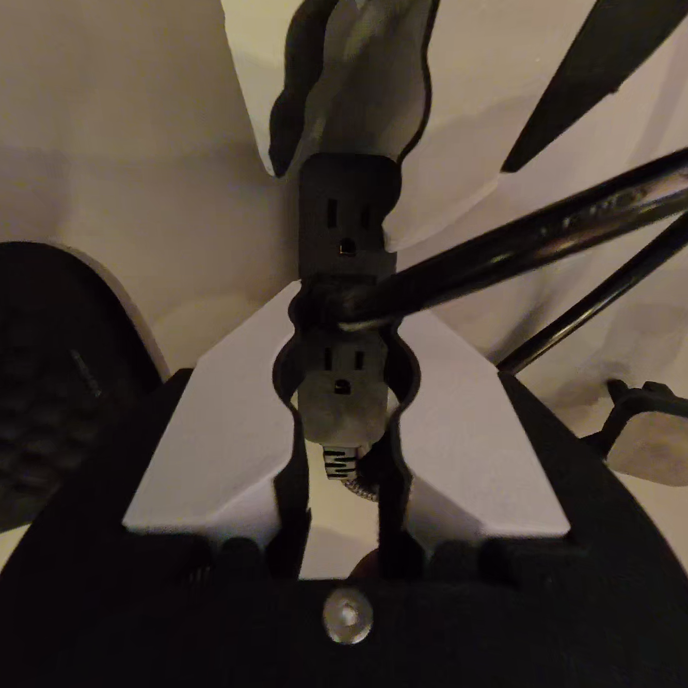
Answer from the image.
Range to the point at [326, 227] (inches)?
6.1

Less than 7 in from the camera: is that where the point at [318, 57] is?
yep

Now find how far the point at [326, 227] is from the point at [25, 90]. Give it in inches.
5.3

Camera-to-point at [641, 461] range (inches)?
6.5

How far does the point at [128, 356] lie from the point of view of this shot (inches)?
7.3

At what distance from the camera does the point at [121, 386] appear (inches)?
7.3

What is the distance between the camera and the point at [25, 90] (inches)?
6.5

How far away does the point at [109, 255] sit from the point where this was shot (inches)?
7.2

